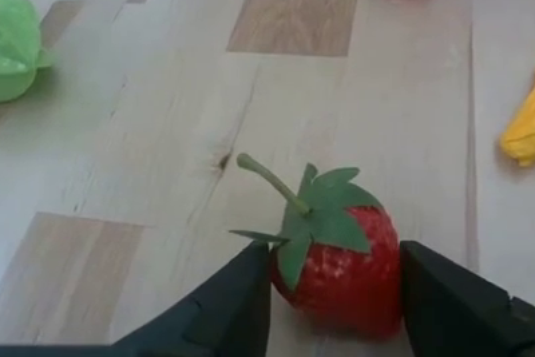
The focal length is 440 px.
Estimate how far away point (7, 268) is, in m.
0.128
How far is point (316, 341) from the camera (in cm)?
10.9
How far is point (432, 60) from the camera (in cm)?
15.1
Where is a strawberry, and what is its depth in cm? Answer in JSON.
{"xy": [336, 246], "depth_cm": 9.8}
